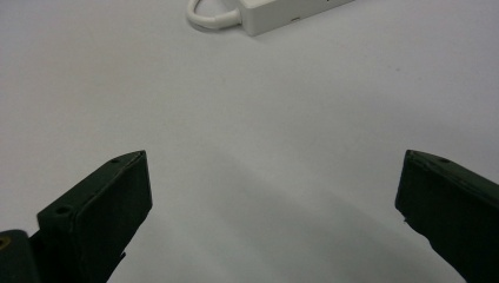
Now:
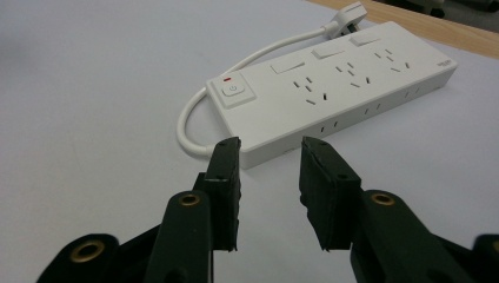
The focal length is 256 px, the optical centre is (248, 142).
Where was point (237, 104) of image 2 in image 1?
out of view
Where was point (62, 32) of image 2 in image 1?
out of view
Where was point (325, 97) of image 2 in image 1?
out of view
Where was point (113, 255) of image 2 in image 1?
on the gripper
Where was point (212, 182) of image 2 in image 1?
on the gripper
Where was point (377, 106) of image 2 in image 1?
out of view
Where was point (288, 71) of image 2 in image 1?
out of view
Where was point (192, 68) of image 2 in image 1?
out of view
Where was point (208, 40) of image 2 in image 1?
out of view
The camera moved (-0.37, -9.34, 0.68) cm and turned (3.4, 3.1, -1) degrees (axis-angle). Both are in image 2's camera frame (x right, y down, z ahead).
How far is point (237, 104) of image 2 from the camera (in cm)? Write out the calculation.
Match in image 1: out of view, so can't triangulate
Estimated depth ≈ 20.9 cm
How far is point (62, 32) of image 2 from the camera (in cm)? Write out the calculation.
Match in image 1: out of view, so can't triangulate
Estimated depth ≈ 33.9 cm
